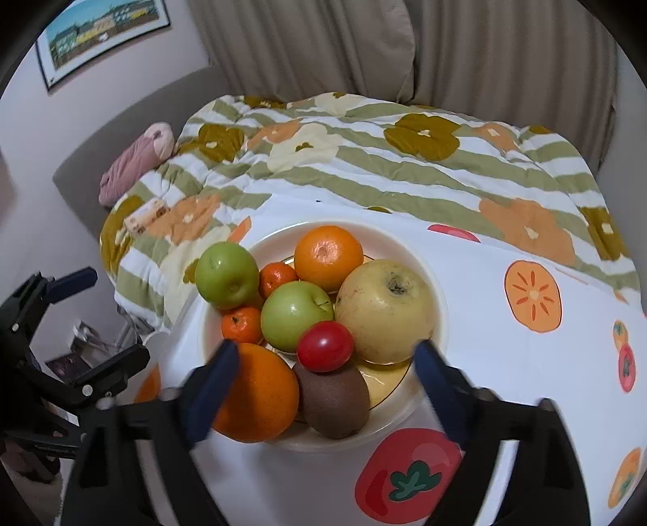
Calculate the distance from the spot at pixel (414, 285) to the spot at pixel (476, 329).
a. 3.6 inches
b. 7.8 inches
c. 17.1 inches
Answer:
a
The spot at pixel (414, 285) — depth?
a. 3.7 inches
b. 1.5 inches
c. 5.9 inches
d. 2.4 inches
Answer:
c
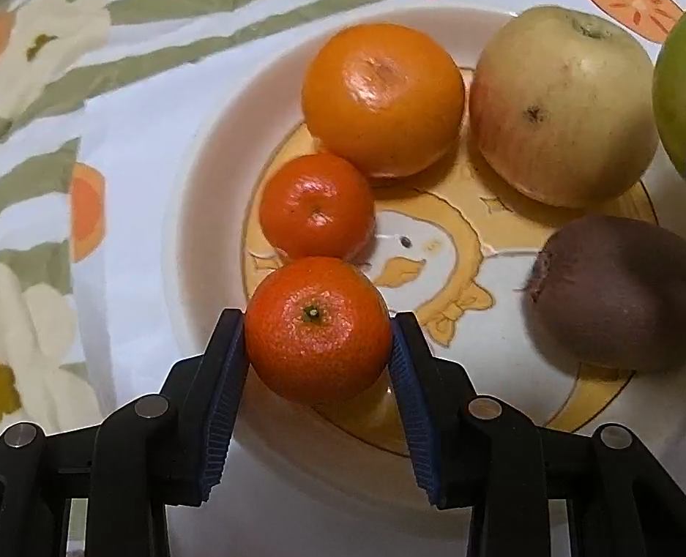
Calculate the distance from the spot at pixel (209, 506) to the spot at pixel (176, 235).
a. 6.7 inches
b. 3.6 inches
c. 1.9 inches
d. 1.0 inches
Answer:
b
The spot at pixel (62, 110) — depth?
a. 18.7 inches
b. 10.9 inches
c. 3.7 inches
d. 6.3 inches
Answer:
a
